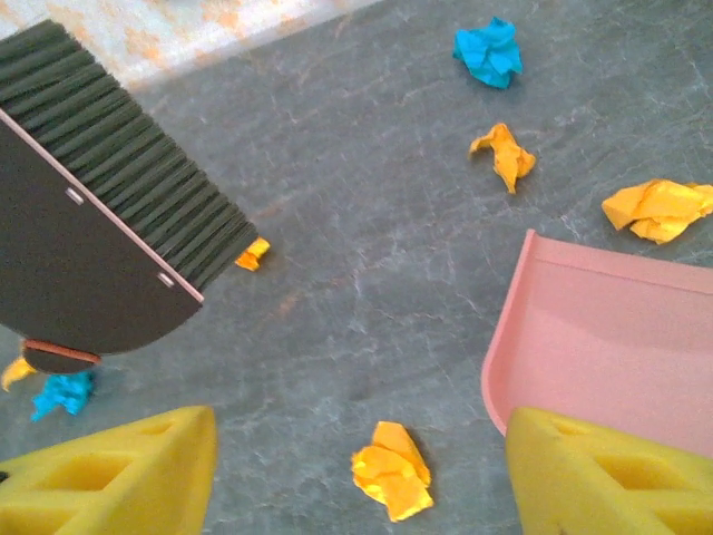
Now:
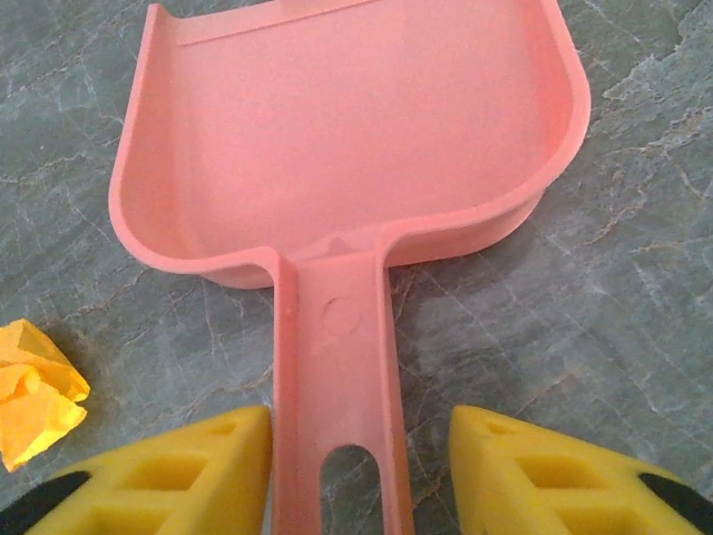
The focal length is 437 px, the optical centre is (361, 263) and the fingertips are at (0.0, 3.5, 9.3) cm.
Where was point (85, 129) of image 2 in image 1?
[444, 299]
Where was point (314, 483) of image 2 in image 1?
out of view
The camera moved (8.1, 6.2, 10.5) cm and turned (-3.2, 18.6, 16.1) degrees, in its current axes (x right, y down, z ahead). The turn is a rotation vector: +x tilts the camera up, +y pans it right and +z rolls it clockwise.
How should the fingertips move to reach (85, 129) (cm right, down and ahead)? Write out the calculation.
In image 1: (444, 299)
Lens distortion: small
Without the rotation = (444, 299) rotated by (3.2, -18.6, -16.1) degrees = (306, 270)
Shift in x = 306 - 85 = 221 px
Pixels from centre = 306 - 361 = -55 px
Depth = (focal length * move right - pixels from centre * move ahead) / shift = (437 * 8.1 - (-55) * 10.5) / 221 = (3539.7 - (-577.5)) / 221 = 4117.2 / 221 = 18.6 cm
Right of the camera: about -11.9 cm
Down from the camera: about -5.8 cm
Offset = (right, down, depth) - fingertips = (-11.9, -5.8, 18.6) - (0.0, 3.5, 9.3) = (-11.9, -9.3, 9.3) cm
Would closing now pinch that exact spot? no
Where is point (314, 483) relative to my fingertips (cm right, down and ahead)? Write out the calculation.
In image 1: out of view, so can't triangulate
Depth by eye: about 8.8 cm
Right of the camera = (x - centre x) * depth / focal length = (314 - 361) * 8.8 / 437 = -0.9 cm
Down from the camera = (y - centre y) * depth / focal length = (483 - 263) * 8.8 / 437 = 4.4 cm
Offset = (right, down, depth) - fingertips = (-0.9, 4.4, 8.8) - (0.0, 3.5, 9.3) = (-0.9, 0.9, -0.5) cm
Would closing now pinch that exact spot? yes
